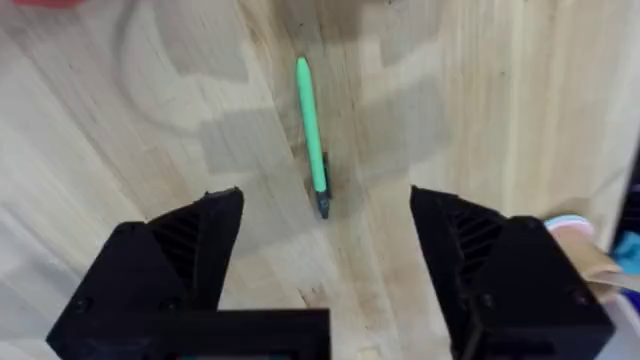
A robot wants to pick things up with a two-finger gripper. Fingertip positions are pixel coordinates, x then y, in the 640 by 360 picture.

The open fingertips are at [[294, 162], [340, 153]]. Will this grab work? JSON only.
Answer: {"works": true}

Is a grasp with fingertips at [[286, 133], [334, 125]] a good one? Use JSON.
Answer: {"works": true}

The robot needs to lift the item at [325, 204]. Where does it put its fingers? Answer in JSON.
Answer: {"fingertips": [[293, 150], [333, 142]]}

